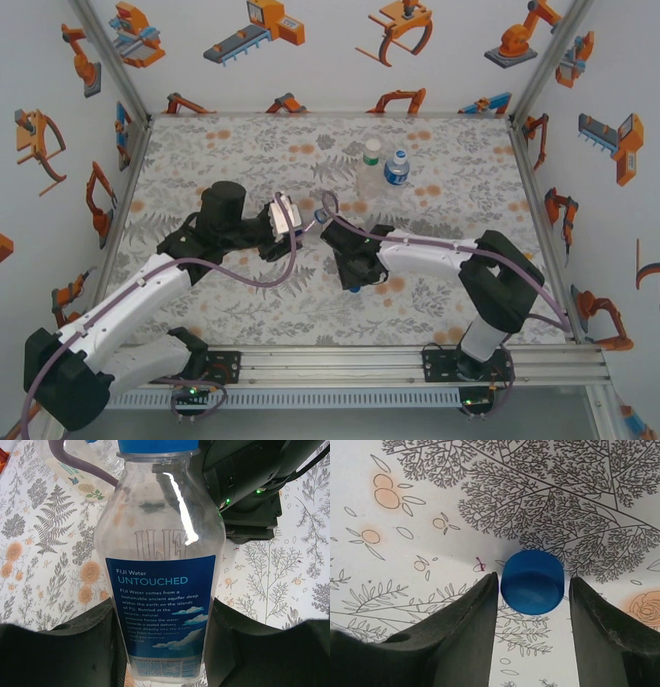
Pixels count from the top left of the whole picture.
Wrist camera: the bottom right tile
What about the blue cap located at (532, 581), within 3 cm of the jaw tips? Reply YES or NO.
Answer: YES
